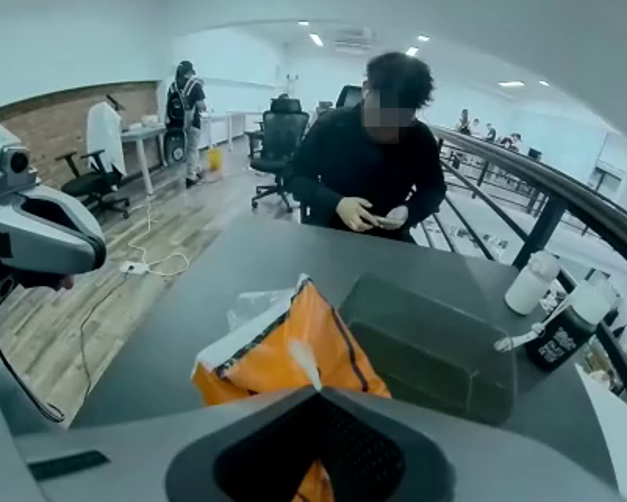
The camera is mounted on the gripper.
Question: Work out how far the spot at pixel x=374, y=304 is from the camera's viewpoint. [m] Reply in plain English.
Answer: 0.315 m, roughly.

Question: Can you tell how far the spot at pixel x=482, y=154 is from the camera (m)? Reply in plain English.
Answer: About 0.969 m from the camera.

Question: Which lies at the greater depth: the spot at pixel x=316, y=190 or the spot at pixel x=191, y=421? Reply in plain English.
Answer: The spot at pixel x=316, y=190 is the farther one.

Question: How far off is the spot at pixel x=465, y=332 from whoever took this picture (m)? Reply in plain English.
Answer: Close to 0.265 m.

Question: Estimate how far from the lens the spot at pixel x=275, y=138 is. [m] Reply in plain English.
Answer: The spot at pixel x=275, y=138 sits about 2.476 m away.

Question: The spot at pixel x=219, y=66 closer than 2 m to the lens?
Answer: no

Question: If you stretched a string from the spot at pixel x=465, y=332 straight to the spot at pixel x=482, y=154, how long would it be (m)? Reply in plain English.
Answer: Straight line: 1.105 m.

